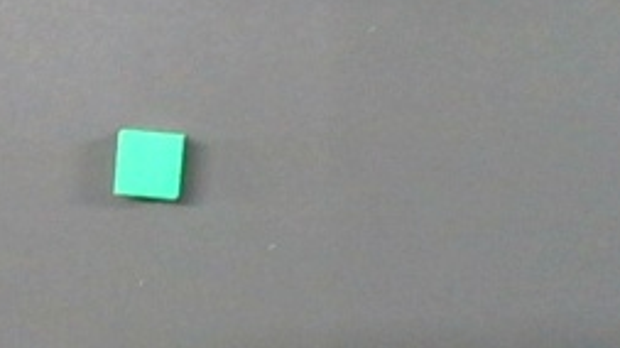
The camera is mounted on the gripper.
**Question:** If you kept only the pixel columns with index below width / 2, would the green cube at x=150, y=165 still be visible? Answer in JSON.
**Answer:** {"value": "yes"}

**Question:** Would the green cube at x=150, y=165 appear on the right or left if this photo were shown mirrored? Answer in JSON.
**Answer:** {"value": "right"}

